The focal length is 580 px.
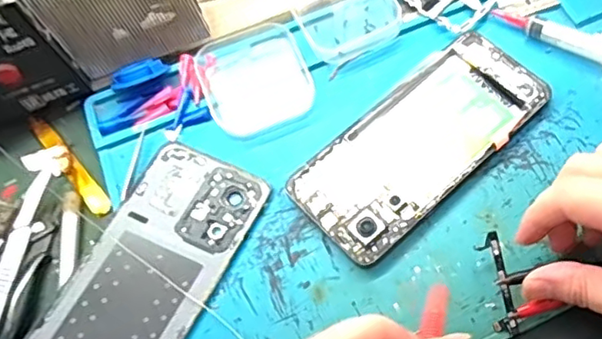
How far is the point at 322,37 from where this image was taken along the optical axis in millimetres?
387

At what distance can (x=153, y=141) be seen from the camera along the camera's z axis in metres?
0.38

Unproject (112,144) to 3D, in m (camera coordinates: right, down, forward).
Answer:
(-0.109, -0.014, 0.388)

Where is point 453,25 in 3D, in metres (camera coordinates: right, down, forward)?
(0.100, -0.094, 0.368)

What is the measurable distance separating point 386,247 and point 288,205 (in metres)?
0.07

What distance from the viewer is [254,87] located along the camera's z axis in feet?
1.25

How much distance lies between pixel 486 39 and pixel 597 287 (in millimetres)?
181

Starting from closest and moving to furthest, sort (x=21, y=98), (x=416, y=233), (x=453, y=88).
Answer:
(x=416, y=233) → (x=453, y=88) → (x=21, y=98)

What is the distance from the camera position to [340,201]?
0.33 m

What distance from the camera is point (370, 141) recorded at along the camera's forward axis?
0.34 meters

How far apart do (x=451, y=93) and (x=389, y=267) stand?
116 millimetres

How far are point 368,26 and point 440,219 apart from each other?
143mm

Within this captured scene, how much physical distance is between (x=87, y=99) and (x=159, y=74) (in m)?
0.05

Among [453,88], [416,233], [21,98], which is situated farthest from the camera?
[21,98]

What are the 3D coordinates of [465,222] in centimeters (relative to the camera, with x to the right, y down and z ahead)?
(9.3, 3.0, 31.2)

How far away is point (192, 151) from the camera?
1.194 feet

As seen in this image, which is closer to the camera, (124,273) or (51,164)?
(124,273)

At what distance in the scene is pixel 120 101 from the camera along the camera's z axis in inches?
15.77

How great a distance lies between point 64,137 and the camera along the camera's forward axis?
15.80 inches

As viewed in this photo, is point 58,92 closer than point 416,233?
No

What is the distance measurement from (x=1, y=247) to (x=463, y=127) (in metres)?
0.27

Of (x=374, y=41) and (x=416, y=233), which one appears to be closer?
(x=416, y=233)

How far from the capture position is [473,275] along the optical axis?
0.978ft
